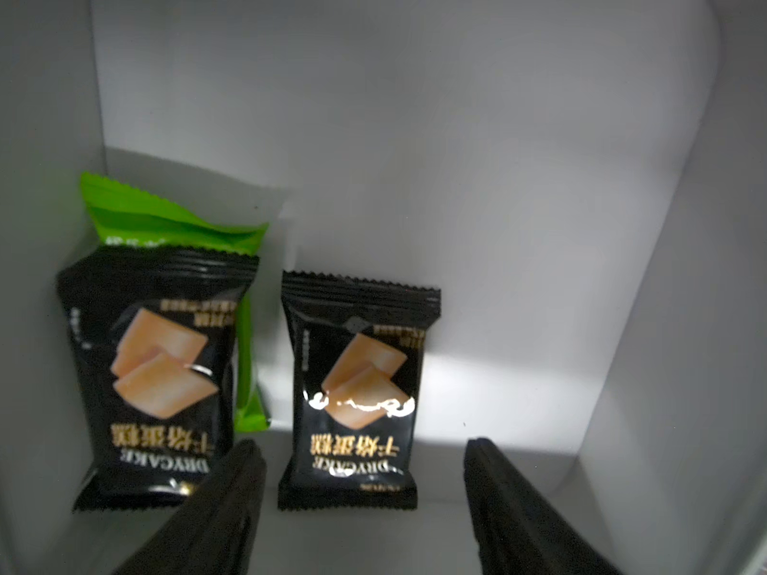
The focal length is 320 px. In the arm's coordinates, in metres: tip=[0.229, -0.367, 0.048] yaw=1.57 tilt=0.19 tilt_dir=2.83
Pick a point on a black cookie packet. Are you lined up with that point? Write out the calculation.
Black cookie packet: pixel (355, 393)
Going straight down, the gripper lands at: (350, 420)
Gap right in the picture: about 0.002 m
Gap up in the picture: about 0.010 m
Picture right, in the arm's axes = (cos(yaw), sin(yaw)) = (cos(1.57), sin(1.57)) = (0.001, 1.000)
Picture up, in the arm's axes = (-sin(yaw), cos(yaw)) = (-1.000, 0.001)
Move = gap right * picture right + gap up * picture up = 0.002 * (0.001, 1.000) + 0.010 * (-1.000, 0.001) = (-0.010, 0.002) m
Target = tip + move = (0.229, -0.367) + (-0.010, 0.002) = (0.219, -0.365) m
Distance to move = sqrt((-0.010)^2 + 0.002^2) = 0.010 m
Lined up (within 0.02 m)? 0.010 < 0.02, so yes
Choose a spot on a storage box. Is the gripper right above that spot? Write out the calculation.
Storage box: pixel (511, 248)
Going straight down, the gripper lands at: (350, 420)
Gap right in the picture: about 0.056 m
Gap up in the picture: about 0.054 m
Picture right, in the arm's axes = (cos(yaw), sin(yaw)) = (cos(1.57), sin(1.57)) = (0.001, 1.000)
Picture up, in the arm's axes = (-sin(yaw), cos(yaw)) = (-1.000, 0.001)
Move = gap right * picture right + gap up * picture up = 0.056 * (0.001, 1.000) + 0.054 * (-1.000, 0.001) = (-0.054, 0.056) m
Target = tip + move = (0.229, -0.367) + (-0.054, 0.056) = (0.175, -0.311) m
Distance to move = sqrt((-0.054)^2 + 0.056^2) = 0.078 m
Lined up (within 0.02 m)? 0.078 >= 0.02, so no
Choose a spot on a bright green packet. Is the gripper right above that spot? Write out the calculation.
Bright green packet: pixel (168, 219)
Going straight down, the gripper lands at: (350, 420)
Gap right in the picture: about -0.053 m
Gap up in the picture: about 0.065 m
Picture right, in the arm's axes = (cos(yaw), sin(yaw)) = (cos(1.57), sin(1.57)) = (0.001, 1.000)
Picture up, in the arm's axes = (-sin(yaw), cos(yaw)) = (-1.000, 0.001)
Move = gap right * picture right + gap up * picture up = -0.053 * (0.001, 1.000) + 0.065 * (-1.000, 0.001) = (-0.065, -0.053) m
Target = tip + move = (0.229, -0.367) + (-0.065, -0.053) = (0.164, -0.420) m
Distance to move = sqrt((-0.065)^2 + (-0.053)^2) = 0.084 m
Lined up (within 0.02 m)? 0.084 >= 0.02, so no
